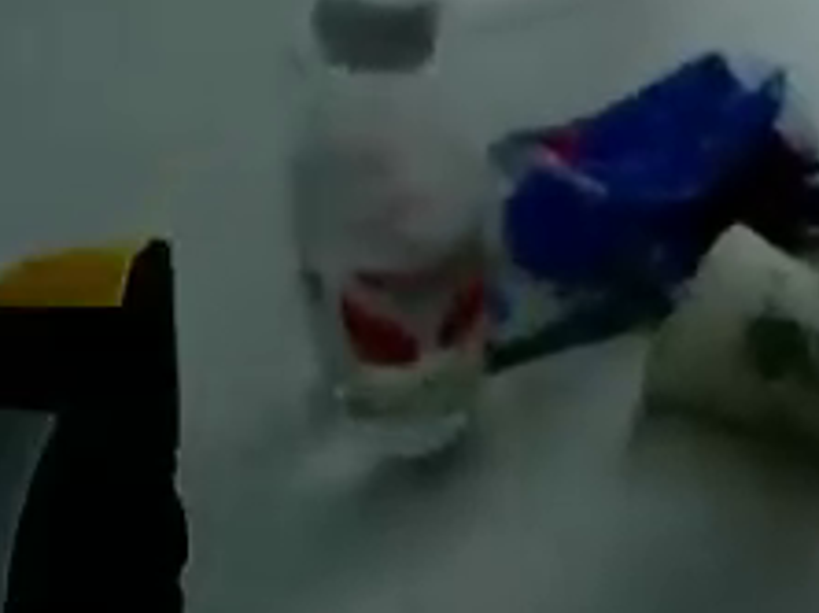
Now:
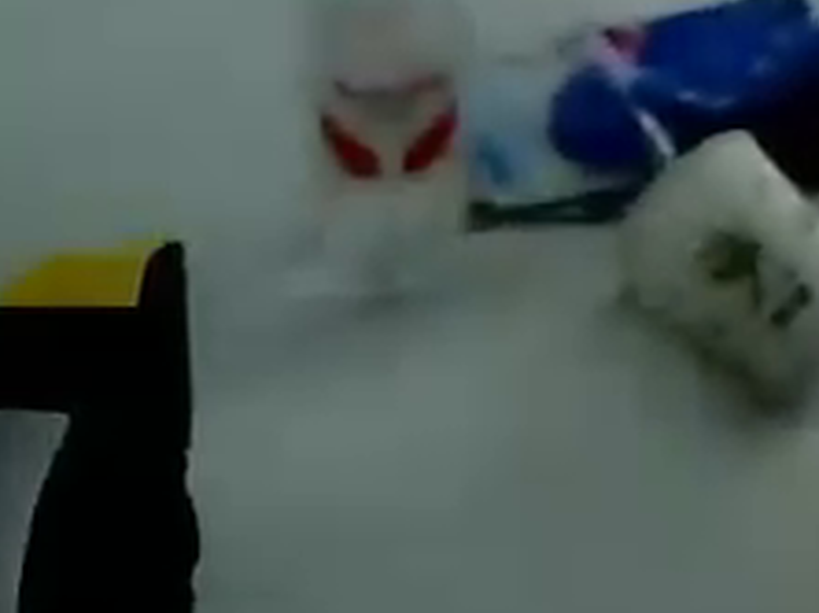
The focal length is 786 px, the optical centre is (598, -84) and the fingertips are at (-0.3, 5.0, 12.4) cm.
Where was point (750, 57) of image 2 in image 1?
[696, 139]
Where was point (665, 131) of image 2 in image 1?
[645, 233]
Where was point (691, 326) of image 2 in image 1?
[746, 418]
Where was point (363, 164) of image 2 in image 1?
[399, 350]
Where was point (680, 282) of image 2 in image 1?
[724, 379]
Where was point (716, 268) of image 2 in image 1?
[763, 358]
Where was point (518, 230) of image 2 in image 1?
[533, 363]
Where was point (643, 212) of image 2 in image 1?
[676, 322]
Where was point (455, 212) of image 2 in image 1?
[479, 365]
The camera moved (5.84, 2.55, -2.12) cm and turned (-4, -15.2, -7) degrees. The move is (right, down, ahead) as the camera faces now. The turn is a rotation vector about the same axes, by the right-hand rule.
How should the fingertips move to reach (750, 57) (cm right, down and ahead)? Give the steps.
Match in image 1: (696, 139)
Lens distortion: small
With the camera's turn undone = (696, 139) rotated by (4, 15.2, 7) degrees = (889, 117)
Parallax in x = 889 - 750 = 139 px
Pixels from centre = 889 - 598 = 291 px
Depth = (focal length · move right - pixels from centre · move ahead) / parallax = (786 · 5.84 - 291 · (-2.12)) / 139 = (4590.24 - (-616.92)) / 139 = 5207.16 / 139 = 37.5 cm
Right of the camera ≈ 7.4 cm
Down from the camera ≈ 6.9 cm
From the fingertips = (right, down, depth) - fingertips = (7.4, 6.9, 37.5) - (-0.3, 5.0, 12.4) = (7.7, 1.9, 25.1) cm
Would closing now pinch that exact spot? no
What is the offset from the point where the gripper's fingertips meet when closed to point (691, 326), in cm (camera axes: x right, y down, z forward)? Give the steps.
Match in image 1: (746, 418)
Lens distortion: large, but it has little effect on this depth
With the camera's turn undone = (746, 418) rotated by (4, 15.2, 7) degrees = (902, 406)
Parallax in x = 902 - 691 = 211 px
Pixels from centre = 902 - 598 = 304 px
Depth = (focal length · move right - pixels from centre · move ahead) / parallax = (786 · 5.84 - 304 · (-2.12)) / 211 = (4590.24 - (-644.48)) / 211 = 5234.72 / 211 = 24.8 cm
Right of the camera ≈ 3.3 cm
Down from the camera ≈ 14.4 cm
From the fingertips = (right, down, depth) - fingertips = (3.3, 14.4, 24.8) - (-0.3, 5.0, 12.4) = (3.6, 9.4, 12.4) cm
Would closing now pinch that exact spot? no
